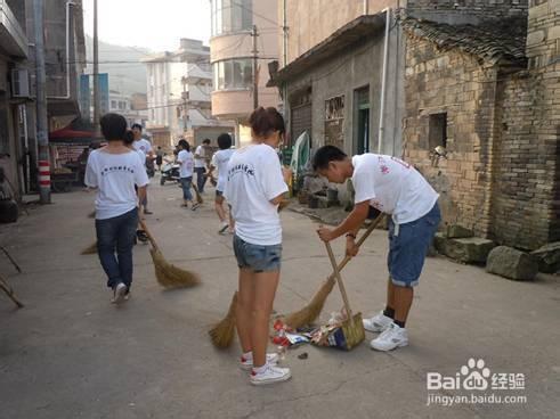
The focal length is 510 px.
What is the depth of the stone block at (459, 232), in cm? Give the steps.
Edges: (445, 233), (473, 233)
Actual span ≈ 36.1 cm
Span in the image = 473 - 445 = 28 px
Depth = focal length · actual span / span in the image = 510 · 36.1 / 28 = 657.5 cm
